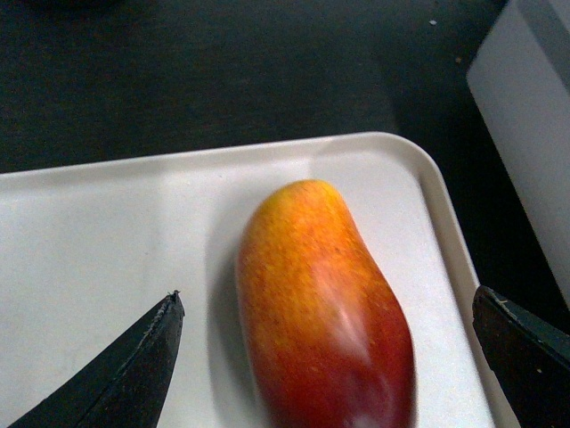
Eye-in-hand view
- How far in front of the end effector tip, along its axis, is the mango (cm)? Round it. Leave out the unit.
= 1
